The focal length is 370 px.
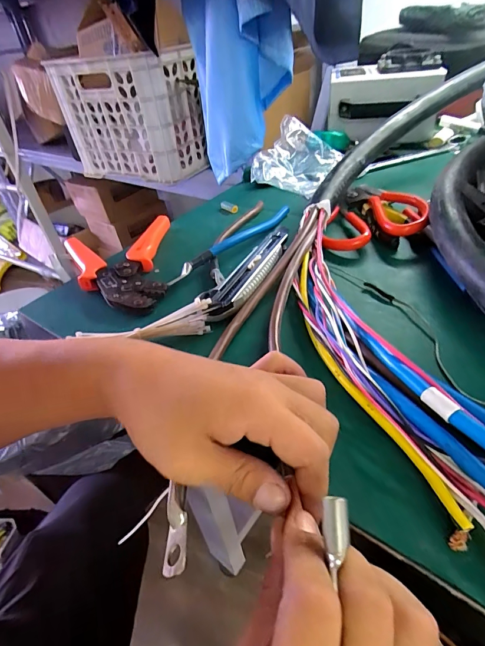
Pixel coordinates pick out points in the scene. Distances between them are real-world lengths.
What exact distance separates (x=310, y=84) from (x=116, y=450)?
0.997m

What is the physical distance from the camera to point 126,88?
79.6 cm

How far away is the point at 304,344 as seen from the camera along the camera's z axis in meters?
0.295

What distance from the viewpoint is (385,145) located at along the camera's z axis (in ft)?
1.641

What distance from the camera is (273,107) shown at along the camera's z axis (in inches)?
39.26

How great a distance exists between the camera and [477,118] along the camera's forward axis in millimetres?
652

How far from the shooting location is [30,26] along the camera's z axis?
1.685m

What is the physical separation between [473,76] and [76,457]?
87.4cm

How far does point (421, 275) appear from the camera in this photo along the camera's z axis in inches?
14.18

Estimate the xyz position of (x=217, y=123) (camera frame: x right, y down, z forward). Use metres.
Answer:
(-0.047, -0.375, 0.692)

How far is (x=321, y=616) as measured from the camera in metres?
0.133

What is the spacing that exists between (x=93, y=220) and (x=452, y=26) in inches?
50.68

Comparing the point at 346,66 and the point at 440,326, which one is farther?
the point at 346,66

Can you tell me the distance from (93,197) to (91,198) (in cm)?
1.2

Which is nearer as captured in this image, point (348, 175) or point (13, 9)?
point (348, 175)

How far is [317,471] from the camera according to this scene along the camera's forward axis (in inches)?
7.30

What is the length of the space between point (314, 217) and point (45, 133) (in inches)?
51.92

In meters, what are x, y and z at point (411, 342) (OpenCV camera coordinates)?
(0.133, 0.015, 0.295)

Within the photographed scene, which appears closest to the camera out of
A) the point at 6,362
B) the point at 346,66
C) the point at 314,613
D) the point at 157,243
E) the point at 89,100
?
the point at 314,613

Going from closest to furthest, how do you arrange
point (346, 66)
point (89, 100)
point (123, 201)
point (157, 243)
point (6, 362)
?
point (6, 362)
point (157, 243)
point (346, 66)
point (89, 100)
point (123, 201)

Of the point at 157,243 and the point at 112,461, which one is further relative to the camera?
the point at 112,461

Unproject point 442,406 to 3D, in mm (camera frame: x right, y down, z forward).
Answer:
(115, 47, 214)

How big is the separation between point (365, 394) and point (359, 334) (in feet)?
0.172
